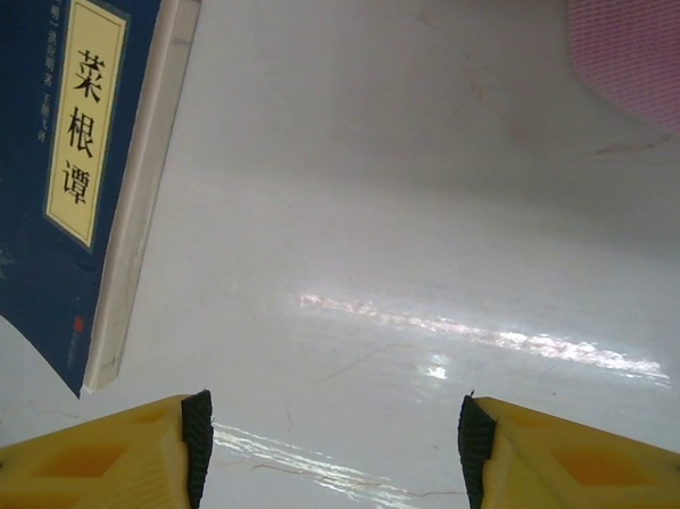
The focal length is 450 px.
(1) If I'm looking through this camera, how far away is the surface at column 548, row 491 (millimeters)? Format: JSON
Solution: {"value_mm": 59}
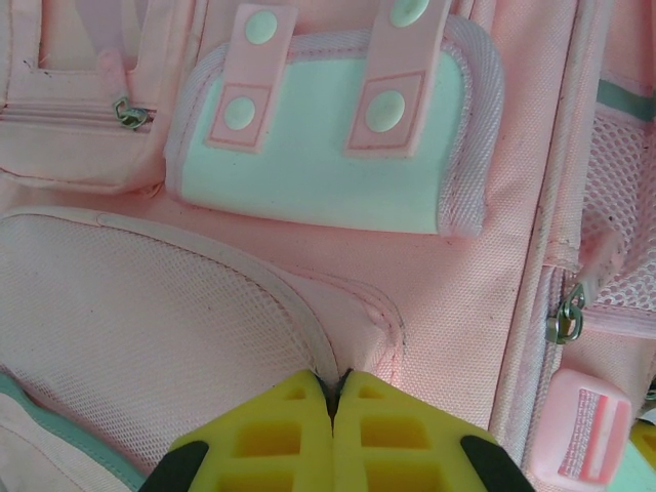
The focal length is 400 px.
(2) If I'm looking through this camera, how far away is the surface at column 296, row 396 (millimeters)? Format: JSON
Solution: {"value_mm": 80}
